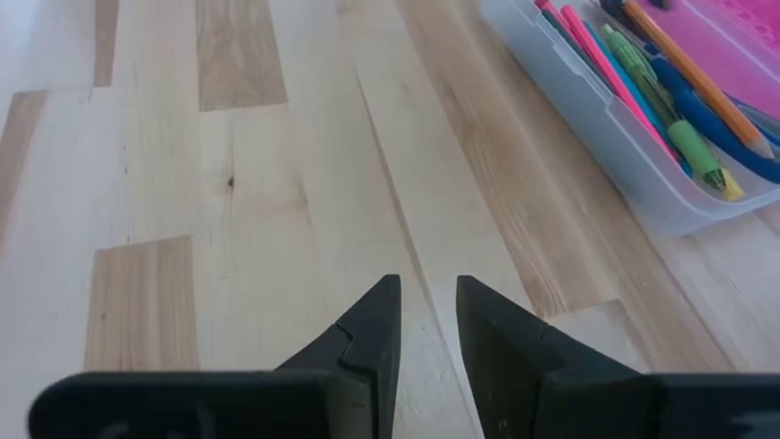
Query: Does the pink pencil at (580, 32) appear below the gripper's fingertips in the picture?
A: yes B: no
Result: B
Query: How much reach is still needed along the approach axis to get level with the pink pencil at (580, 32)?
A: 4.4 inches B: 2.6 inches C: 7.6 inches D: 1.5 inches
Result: C
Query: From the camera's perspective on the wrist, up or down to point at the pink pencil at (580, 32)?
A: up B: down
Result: A
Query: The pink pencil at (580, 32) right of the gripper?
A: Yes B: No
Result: A
